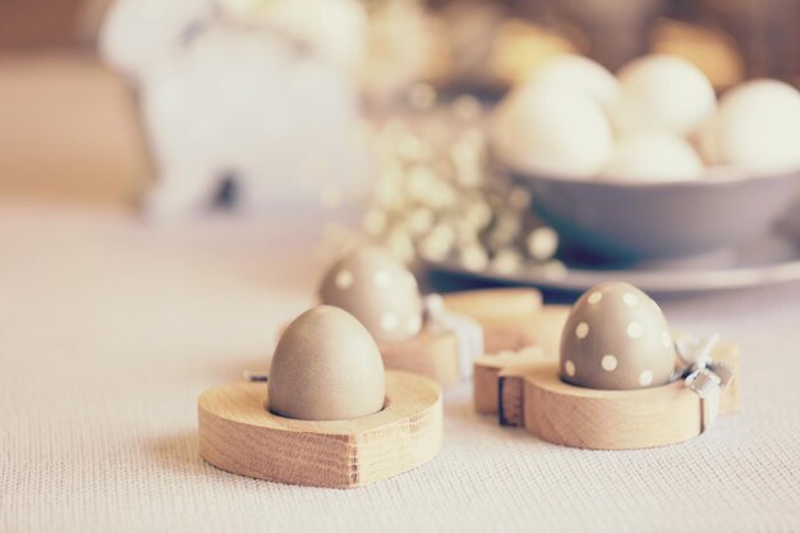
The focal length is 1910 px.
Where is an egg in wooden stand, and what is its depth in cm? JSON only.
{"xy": [611, 380], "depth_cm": 72.8}
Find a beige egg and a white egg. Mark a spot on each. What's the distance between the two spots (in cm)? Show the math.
Beige egg: at (326, 368), depth ~ 70.3 cm
White egg: at (552, 132), depth ~ 95.8 cm
Gap in the image plane ~ 14.8 cm
Depth gap = 95.8 - 70.3 = 25.5 cm
Total distance = sqrt(gap in the image plane**2 + depth gap**2) = sqrt(14.8**2 + 25.5**2) = 29.5 cm
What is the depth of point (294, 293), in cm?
102.7
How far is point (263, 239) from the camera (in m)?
1.189
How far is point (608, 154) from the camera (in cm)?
96.6
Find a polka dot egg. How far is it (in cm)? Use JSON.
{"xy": [616, 340], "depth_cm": 72.4}
